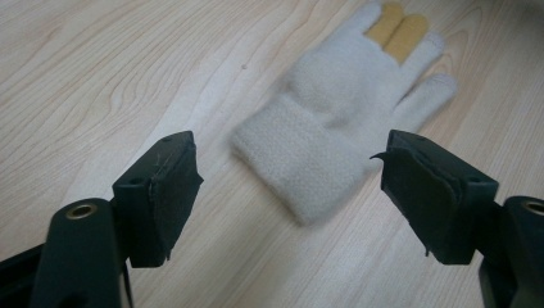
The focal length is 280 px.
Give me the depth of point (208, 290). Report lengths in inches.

5.9

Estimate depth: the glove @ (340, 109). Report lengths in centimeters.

18.8

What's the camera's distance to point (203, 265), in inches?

6.1

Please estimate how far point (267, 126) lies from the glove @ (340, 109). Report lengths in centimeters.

5.2

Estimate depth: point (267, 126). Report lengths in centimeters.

17.9

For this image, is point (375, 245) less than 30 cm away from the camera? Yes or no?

yes

